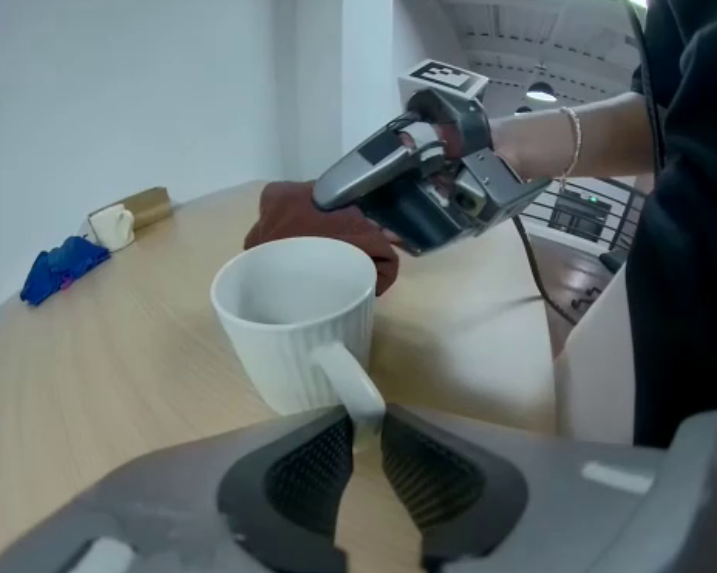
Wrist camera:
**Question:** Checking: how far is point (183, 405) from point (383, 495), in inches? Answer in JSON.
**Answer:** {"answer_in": 6.5}

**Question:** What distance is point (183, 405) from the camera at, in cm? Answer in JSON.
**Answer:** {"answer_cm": 15.1}

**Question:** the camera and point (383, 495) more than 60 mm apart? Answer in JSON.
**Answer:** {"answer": true}

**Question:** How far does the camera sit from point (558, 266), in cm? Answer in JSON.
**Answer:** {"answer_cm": 208.2}

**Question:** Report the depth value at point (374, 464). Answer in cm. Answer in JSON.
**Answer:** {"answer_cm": 13.6}

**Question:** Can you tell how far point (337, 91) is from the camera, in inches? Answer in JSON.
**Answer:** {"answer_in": 32.2}

